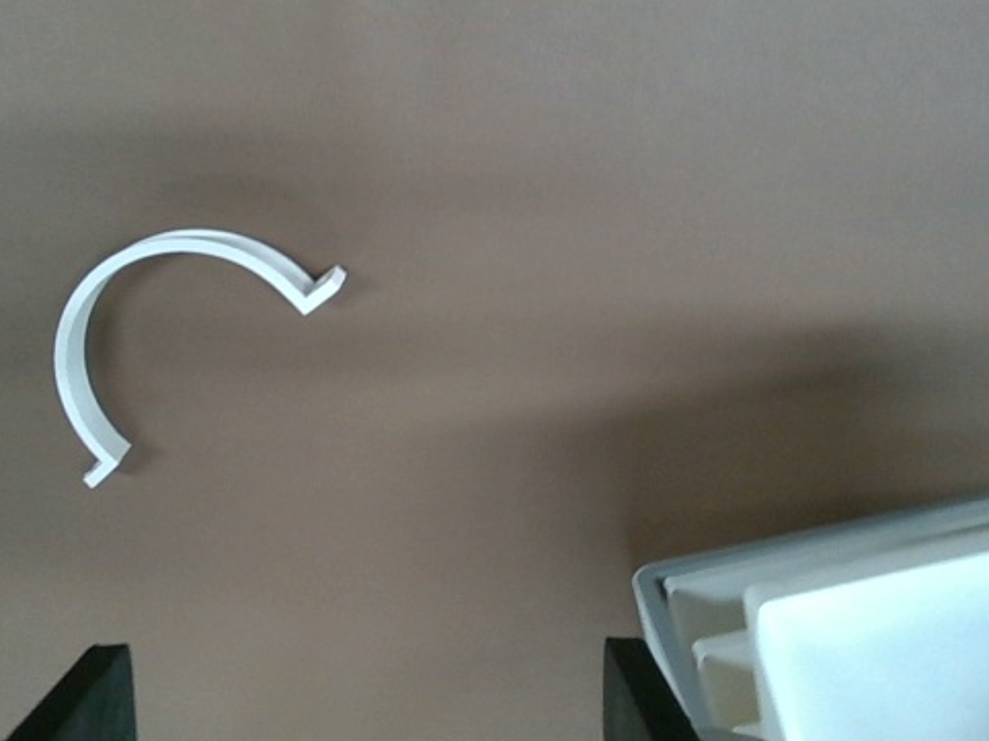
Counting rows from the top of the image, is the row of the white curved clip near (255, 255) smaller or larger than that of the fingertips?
smaller
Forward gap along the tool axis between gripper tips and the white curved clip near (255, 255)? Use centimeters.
27.2 cm
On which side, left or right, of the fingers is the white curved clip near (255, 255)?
left
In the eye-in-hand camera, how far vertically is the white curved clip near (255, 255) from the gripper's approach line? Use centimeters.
up 9.3 cm
